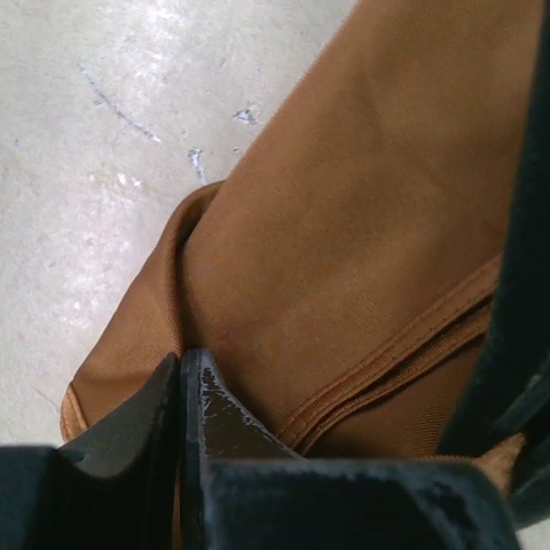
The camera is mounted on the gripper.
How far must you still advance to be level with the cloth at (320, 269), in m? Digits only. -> 0.017
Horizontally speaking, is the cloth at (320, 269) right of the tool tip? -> Yes
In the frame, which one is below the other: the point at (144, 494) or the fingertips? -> The point at (144, 494)
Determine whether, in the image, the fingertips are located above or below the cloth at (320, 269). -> Below
